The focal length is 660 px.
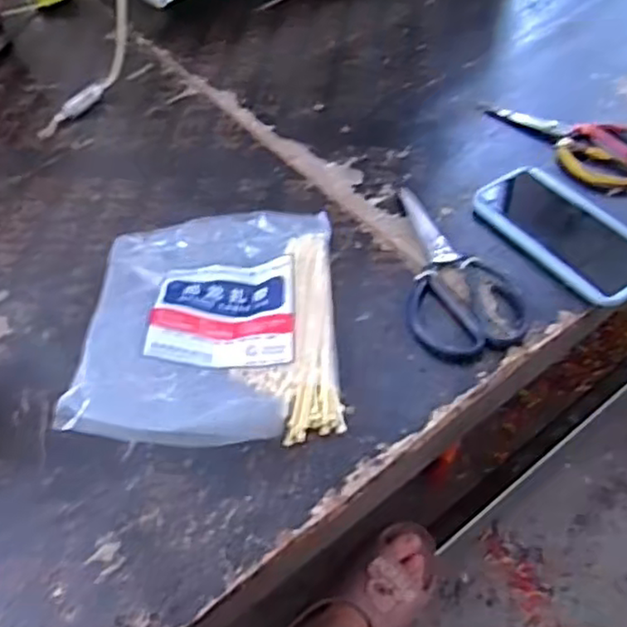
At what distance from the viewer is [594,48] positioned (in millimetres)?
808

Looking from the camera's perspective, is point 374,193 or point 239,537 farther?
point 374,193

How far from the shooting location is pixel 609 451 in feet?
3.447

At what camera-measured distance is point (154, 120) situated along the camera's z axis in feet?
2.483

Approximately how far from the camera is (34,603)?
0.439 meters

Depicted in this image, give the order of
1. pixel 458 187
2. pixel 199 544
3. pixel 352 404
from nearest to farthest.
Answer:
pixel 199 544, pixel 352 404, pixel 458 187

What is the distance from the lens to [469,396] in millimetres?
505

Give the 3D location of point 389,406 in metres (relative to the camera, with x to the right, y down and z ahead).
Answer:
(0.058, 0.071, 0.505)

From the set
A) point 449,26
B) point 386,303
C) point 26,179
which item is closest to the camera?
point 386,303

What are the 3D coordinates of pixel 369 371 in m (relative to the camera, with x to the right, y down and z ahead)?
(0.045, 0.046, 0.528)

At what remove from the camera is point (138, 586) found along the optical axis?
438 mm

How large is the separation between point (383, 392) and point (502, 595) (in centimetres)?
57.2

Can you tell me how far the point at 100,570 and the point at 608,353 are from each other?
93.7 cm

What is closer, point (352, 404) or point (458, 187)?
point (352, 404)

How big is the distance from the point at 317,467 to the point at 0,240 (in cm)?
41.1

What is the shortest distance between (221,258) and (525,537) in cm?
66.1

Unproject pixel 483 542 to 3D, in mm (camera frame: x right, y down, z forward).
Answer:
(250, 337, 972)

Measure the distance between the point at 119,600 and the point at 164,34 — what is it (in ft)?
2.315

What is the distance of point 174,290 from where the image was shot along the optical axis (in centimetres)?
56.1

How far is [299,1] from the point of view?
0.907 meters

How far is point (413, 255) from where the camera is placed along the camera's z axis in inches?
23.41

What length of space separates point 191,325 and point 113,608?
21.2 centimetres

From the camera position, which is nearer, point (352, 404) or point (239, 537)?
point (239, 537)
